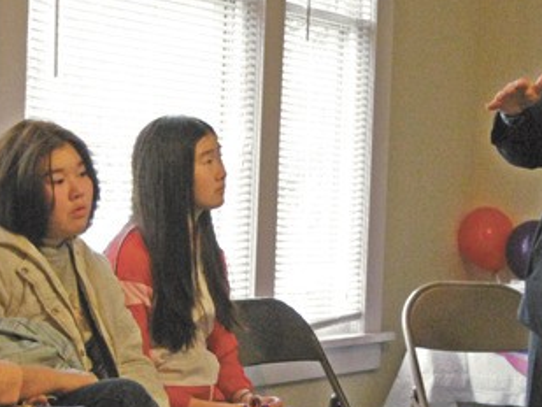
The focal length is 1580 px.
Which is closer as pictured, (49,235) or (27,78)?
(49,235)

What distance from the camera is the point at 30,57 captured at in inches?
154

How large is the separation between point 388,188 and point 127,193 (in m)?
1.43

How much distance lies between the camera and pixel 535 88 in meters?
3.41

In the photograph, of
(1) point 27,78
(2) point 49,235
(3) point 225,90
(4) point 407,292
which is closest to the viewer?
(2) point 49,235

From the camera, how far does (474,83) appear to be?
599cm

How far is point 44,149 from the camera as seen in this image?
3.12 metres

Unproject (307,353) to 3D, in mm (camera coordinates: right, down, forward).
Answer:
(98, 399, 4199)

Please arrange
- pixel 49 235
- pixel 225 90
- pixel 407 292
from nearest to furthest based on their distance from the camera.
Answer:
pixel 49 235 < pixel 225 90 < pixel 407 292

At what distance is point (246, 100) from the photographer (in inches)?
187

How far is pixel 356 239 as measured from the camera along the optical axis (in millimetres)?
5350

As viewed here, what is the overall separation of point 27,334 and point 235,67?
6.48ft

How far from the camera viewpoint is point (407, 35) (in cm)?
554

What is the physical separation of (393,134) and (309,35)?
0.59 meters

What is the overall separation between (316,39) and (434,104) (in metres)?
0.77

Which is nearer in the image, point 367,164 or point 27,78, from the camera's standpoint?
point 27,78

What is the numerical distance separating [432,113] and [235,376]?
2354mm

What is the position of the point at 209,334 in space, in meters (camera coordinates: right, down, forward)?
(-0.14, 0.29, 3.56)

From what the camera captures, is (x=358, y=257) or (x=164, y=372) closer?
(x=164, y=372)

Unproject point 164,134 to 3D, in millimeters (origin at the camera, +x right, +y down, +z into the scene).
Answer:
(-232, -150, 3454)

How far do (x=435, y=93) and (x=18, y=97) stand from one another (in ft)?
7.47

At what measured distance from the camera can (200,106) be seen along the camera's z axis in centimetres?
457

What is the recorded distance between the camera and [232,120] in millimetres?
4706
